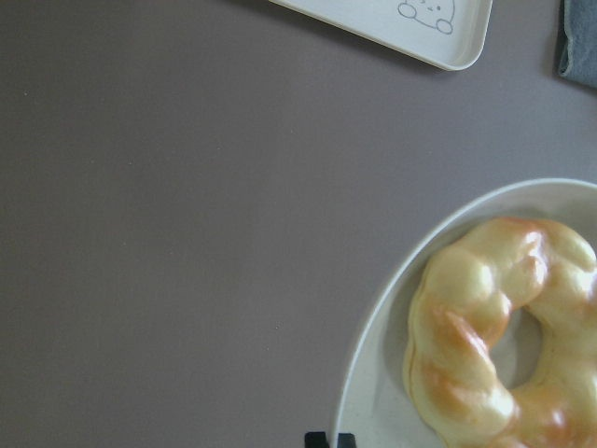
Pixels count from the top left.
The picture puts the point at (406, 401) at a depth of 17.6 centimetres.
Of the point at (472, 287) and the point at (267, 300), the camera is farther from the point at (267, 300).
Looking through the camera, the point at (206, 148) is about 34.1 centimetres away.
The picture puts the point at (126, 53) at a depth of 31.8 centimetres.
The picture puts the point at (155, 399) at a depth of 33.9 centimetres.
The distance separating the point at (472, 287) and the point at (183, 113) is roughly 25.7 centimetres.
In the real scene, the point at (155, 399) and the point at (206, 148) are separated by 20.0 centimetres, point to point.
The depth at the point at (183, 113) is 33.3 centimetres.
